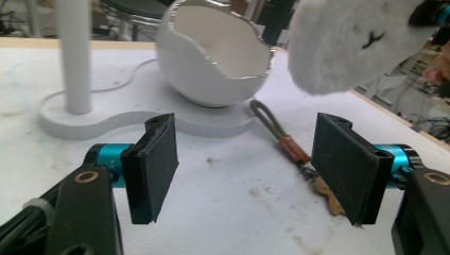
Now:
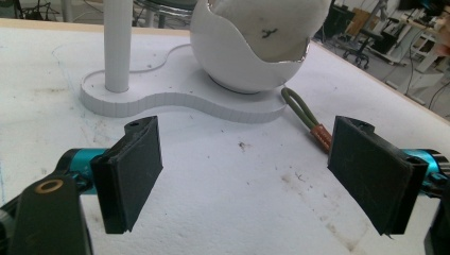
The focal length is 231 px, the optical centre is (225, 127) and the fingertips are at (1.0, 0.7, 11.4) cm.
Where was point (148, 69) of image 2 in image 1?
[113, 87]
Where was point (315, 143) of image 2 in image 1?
[283, 153]
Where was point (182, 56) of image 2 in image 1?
[150, 72]
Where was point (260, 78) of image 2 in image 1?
[226, 93]
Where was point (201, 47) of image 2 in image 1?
[166, 62]
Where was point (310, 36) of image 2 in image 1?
[274, 49]
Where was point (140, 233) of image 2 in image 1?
out of view
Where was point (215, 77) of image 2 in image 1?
[183, 92]
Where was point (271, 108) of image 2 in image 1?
[239, 122]
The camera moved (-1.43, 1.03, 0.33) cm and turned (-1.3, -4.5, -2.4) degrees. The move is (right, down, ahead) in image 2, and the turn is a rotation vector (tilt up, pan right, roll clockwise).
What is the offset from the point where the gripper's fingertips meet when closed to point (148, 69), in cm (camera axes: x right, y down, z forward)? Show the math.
In image 1: (113, 87)
Lens distortion: small
With the camera's turn undone = (113, 87) rotated by (1.3, 4.5, 2.4) degrees = (136, 79)
Parallax in x = 136 - 148 = -12 px
Pixels from centre = 136 - 225 = -89 px
Depth = (focal length × move right - pixels from centre × move ahead) / parallax = (231 × (-1.43) - (-89) × 0.33) / (-12) = (-330.33 - (-29.37)) / (-12) = -300.96 / (-12) = 25.1 cm
Right of the camera = (x - centre x) × depth / focal length = (148 - 225) × 25.1 / 231 = -8.4 cm
Down from the camera = (y - centre y) × depth / focal length = (69 - 127) × 25.1 / 231 = -6.3 cm
From the fingertips = (right, down, depth) - fingertips = (-8.4, -6.3, 25.1) - (1.0, 0.7, 11.4) = (-9.4, -7.0, 13.7) cm
Would closing now pinch that exact spot? no
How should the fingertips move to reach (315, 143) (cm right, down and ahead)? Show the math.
In image 1: (283, 153)
Lens distortion: small, but there's too little parallax to triangulate reliably
Depth by eye ≈ 26.9 cm
Right of the camera = (x - centre x) × depth / focal length = (315 - 225) × 26.9 / 231 = 10.5 cm
Down from the camera = (y - centre y) × depth / focal length = (143 - 127) × 26.9 / 231 = 1.9 cm
From the fingertips = (right, down, depth) - fingertips = (10.5, 1.9, 26.9) - (1.0, 0.7, 11.4) = (9.5, 1.2, 15.5) cm
Would closing now pinch that exact spot? no
